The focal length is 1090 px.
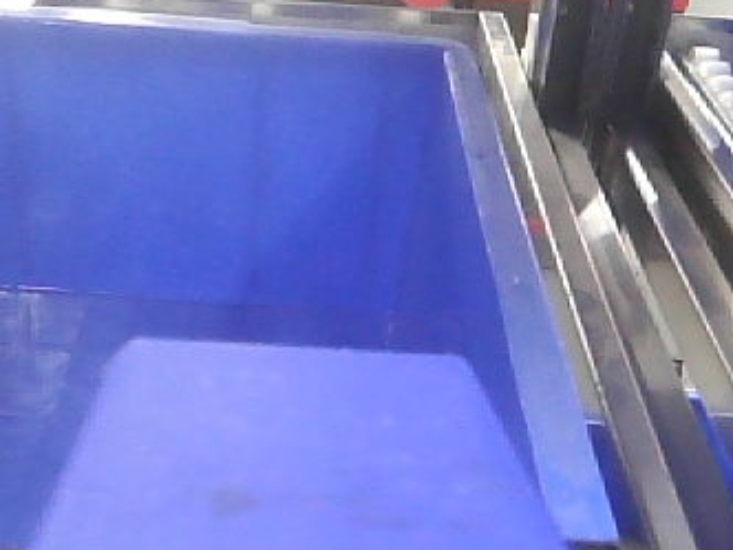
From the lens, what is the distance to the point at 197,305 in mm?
636

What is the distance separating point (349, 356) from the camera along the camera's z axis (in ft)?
0.377

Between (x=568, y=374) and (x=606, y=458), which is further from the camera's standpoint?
(x=606, y=458)

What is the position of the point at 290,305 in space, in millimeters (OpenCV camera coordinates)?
(-45, 18, 642)

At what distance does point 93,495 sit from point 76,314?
555mm

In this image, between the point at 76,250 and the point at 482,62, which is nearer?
the point at 76,250

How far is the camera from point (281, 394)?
0.105 m

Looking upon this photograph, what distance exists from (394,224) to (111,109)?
0.548 feet

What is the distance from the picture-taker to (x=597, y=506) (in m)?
0.293

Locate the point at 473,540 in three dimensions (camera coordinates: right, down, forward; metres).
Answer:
(0.008, 0.021, 0.085)

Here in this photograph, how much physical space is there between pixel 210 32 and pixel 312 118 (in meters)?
0.070

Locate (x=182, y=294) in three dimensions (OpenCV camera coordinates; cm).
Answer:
(-10.9, 1.2, 63.9)

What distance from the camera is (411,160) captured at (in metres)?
0.600

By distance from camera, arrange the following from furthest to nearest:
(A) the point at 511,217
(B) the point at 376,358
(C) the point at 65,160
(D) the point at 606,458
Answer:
1. (C) the point at 65,160
2. (D) the point at 606,458
3. (A) the point at 511,217
4. (B) the point at 376,358

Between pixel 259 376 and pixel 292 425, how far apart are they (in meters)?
0.010

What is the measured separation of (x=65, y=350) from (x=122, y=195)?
0.304 feet

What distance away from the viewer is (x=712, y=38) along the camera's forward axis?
106.2 centimetres

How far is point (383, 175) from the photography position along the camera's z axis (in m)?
0.605

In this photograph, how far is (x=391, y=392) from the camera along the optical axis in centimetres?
10.8

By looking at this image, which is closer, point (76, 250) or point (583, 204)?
point (76, 250)

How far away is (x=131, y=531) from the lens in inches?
3.18

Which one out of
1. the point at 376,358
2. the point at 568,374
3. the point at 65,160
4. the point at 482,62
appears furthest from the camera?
the point at 482,62

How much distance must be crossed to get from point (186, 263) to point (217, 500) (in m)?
0.552
